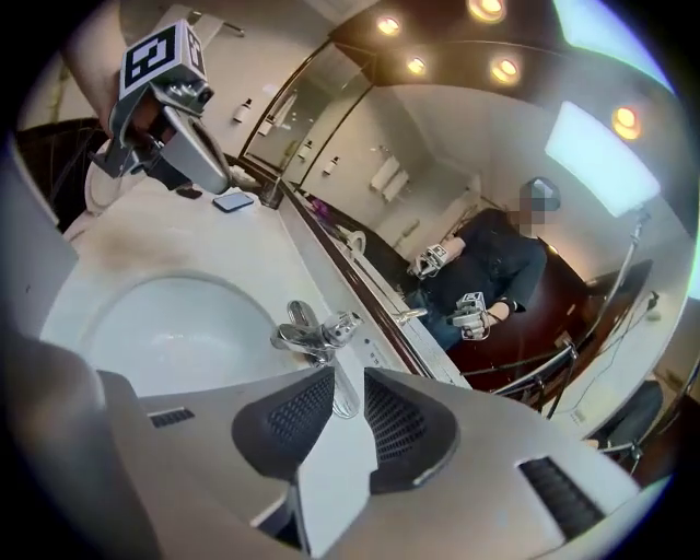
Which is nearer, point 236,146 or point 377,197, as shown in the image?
point 236,146

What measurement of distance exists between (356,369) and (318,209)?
1.279 metres

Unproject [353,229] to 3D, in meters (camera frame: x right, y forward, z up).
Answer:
(0.022, 1.792, 0.582)

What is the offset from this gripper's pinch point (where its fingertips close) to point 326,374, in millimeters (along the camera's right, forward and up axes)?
(-9, -9, -7)

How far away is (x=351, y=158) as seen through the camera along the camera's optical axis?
123.3cm

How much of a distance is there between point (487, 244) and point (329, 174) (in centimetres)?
127.8

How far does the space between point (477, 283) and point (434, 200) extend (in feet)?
4.224

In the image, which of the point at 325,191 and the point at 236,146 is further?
the point at 325,191

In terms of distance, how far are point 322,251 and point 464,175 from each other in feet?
6.353

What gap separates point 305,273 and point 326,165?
116.3 cm

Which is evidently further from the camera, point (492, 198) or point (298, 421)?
point (492, 198)

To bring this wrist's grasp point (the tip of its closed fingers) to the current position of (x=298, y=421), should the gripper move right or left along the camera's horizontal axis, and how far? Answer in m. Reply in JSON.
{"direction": "left", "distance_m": 0.022}

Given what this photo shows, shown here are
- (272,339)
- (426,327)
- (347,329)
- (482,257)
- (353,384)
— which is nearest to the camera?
(272,339)

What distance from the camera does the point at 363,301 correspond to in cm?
36.4

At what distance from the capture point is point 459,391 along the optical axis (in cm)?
6.0

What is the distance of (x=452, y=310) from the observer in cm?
80.6

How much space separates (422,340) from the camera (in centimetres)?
66.3

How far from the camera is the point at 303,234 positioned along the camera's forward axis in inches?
22.30

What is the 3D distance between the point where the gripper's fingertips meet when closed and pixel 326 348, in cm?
16.5

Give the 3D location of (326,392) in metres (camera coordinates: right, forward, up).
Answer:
(-0.017, 0.097, -0.073)

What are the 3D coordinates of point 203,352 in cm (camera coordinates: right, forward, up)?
(-23.6, 19.8, -11.4)

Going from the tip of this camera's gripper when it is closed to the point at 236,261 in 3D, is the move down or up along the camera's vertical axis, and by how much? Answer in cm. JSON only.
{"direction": "up", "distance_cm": 10.0}

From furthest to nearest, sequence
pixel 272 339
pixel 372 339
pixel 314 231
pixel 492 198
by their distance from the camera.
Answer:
pixel 492 198 → pixel 314 231 → pixel 372 339 → pixel 272 339

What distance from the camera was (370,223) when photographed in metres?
1.903

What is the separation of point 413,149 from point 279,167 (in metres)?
1.360

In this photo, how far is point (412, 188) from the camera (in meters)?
1.728

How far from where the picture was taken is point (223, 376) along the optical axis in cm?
19.2
